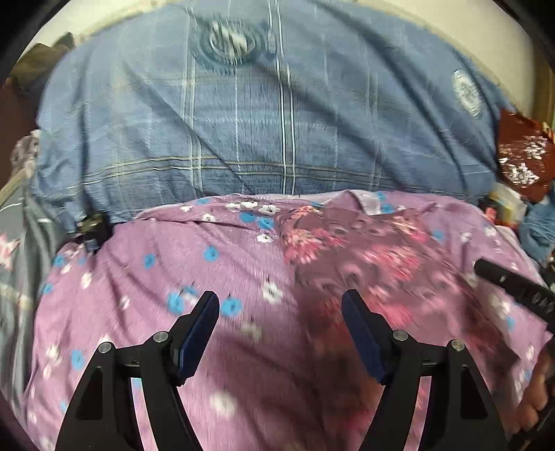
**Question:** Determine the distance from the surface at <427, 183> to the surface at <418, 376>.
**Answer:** 34.8 centimetres.

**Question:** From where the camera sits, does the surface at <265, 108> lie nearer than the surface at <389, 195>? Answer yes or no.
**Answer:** Yes.

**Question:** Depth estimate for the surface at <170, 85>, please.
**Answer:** 20.4 centimetres.

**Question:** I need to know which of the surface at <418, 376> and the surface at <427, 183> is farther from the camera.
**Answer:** The surface at <427, 183>.

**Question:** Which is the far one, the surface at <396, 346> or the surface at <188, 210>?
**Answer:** The surface at <188, 210>.

